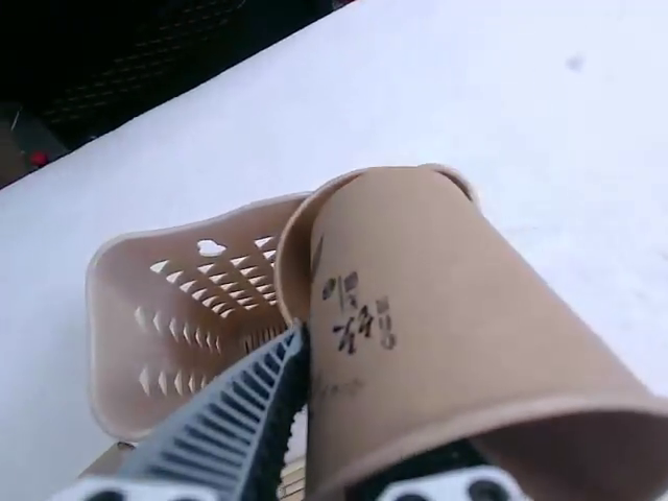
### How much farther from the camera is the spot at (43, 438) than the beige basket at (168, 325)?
8.2 centimeters

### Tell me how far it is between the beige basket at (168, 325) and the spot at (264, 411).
15.0 centimeters

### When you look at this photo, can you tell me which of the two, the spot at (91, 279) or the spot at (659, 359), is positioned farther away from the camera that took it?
The spot at (659, 359)

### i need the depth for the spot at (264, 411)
9.8 centimeters

